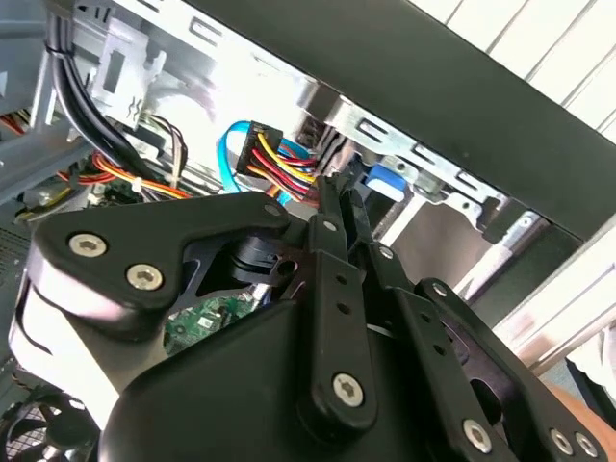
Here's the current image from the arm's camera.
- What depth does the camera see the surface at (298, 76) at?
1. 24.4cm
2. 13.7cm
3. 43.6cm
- 2
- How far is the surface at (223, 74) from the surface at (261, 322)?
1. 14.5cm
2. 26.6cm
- 2
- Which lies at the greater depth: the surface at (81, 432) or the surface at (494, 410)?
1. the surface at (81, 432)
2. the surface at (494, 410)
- 1
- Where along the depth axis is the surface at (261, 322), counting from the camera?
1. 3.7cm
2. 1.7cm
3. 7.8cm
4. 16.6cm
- 3
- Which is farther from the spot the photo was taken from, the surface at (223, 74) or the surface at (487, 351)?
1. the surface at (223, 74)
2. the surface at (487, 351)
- 1
